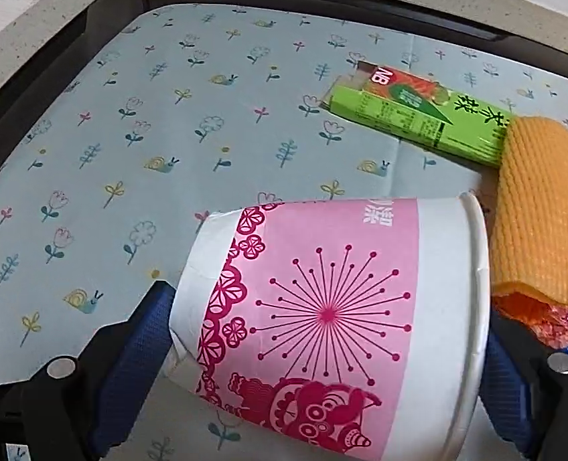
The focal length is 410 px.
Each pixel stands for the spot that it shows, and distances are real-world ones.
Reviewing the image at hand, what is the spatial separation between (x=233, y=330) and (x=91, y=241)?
0.150 meters

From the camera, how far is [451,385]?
3.43 inches

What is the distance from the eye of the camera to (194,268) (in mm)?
118

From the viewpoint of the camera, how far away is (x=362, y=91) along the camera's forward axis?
0.274 m

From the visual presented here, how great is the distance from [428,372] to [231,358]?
0.163 ft

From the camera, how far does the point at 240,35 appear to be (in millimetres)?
342

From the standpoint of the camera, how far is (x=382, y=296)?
0.327 feet

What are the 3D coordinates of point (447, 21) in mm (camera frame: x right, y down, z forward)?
(160, -201, 343)

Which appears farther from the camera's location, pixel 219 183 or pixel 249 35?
pixel 249 35

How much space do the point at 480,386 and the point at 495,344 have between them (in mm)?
14

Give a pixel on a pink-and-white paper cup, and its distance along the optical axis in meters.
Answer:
[327,332], 0.100 meters

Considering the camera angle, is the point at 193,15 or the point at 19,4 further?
the point at 193,15

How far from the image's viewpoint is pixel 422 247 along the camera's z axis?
10.3 centimetres

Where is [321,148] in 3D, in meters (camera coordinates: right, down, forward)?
(0.025, -0.053, 0.266)

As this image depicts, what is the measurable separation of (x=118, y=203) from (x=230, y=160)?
0.076m

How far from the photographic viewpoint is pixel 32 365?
17.6cm

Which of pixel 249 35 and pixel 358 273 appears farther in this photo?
pixel 249 35

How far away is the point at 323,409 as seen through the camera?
9.5cm
